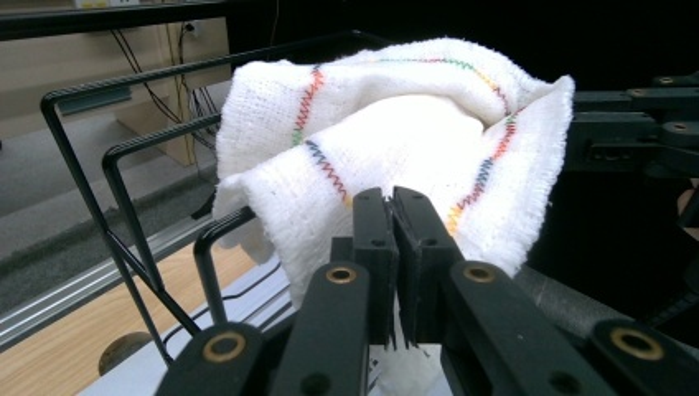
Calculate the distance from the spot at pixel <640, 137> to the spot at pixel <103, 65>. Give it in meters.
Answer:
Roughly 1.390 m in a straight line.
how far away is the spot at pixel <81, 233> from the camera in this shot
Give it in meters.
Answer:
Estimated at 1.197 m.
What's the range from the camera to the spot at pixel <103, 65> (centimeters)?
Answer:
Its depth is about 112.3 cm.
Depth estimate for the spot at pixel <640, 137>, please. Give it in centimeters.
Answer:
Looks like 13.7 cm.
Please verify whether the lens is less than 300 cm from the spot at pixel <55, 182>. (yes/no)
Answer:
Yes
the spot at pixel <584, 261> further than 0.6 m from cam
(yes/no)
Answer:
Yes
